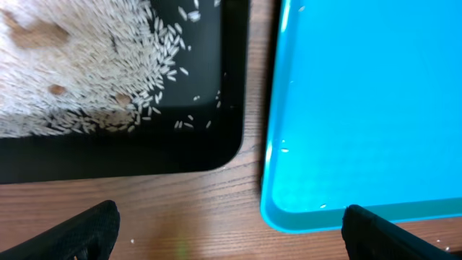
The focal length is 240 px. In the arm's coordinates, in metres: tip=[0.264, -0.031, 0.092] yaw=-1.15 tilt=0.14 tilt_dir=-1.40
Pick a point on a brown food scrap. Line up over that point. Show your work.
Brown food scrap: at (56, 89)
Spot straight below the gripper: (214, 116)
Gap right in the image ≈ -0.102 m
Gap up in the image ≈ 0.026 m
Image right, in the arm's axes = (cos(yaw), sin(yaw)) = (cos(-1.15), sin(-1.15)) = (0.408, -0.913)
Image up, in the arm's axes = (-sin(yaw), cos(yaw)) = (0.913, 0.408)
Move = gap right × image right + gap up × image up = -0.102 × (0.408, -0.913) + 0.026 × (0.913, 0.408) = (-0.018, 0.104) m
Target = tip + move = (0.264, -0.031) + (-0.018, 0.104) = (0.246, 0.073) m
Distance to move = √((-0.018)² + 0.104²) = 0.106 m
Lined up before the move (within 0.02 m)? 0.106 ≥ 0.02, so no
